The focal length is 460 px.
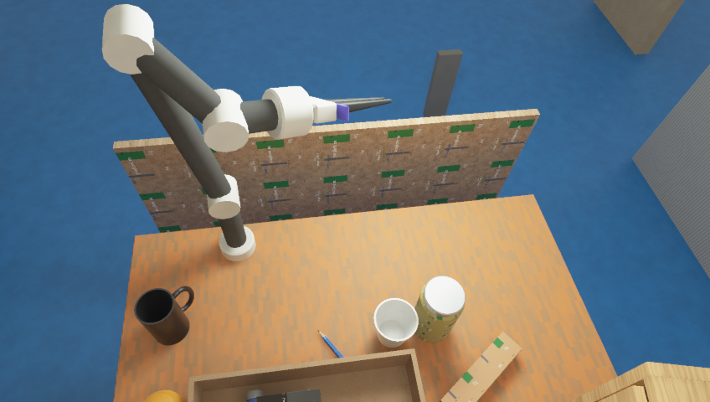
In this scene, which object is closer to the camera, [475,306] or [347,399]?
[347,399]

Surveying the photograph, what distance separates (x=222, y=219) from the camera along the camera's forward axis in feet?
2.959

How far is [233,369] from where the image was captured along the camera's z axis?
0.883m

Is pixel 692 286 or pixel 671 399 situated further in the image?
pixel 692 286

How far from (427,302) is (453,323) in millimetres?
79

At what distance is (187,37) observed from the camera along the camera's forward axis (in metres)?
2.562

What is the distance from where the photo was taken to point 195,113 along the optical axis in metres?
0.602

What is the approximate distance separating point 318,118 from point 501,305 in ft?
1.946

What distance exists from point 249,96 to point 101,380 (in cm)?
140.2

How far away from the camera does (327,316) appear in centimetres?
95.3

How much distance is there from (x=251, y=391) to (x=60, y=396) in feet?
3.438

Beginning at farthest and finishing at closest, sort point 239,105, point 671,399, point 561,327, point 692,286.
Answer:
point 692,286, point 561,327, point 239,105, point 671,399

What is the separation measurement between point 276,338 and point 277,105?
1.623 ft

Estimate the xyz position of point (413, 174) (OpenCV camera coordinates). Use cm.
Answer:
(15.5, -7.0, 123.5)

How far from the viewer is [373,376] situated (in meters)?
0.886

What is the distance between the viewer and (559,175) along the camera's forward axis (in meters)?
2.122

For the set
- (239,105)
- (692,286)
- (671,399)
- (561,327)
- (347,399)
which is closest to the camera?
(671,399)

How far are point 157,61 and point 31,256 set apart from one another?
158.7 cm

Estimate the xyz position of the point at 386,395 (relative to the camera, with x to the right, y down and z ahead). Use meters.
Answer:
(0.059, 0.365, 0.867)

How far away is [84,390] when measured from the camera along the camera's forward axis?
1496 mm

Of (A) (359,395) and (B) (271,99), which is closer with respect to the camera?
(B) (271,99)

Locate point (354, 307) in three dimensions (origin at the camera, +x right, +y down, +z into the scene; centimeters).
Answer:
(-0.1, 22.3, 96.7)

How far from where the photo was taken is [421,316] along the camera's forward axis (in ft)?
2.833
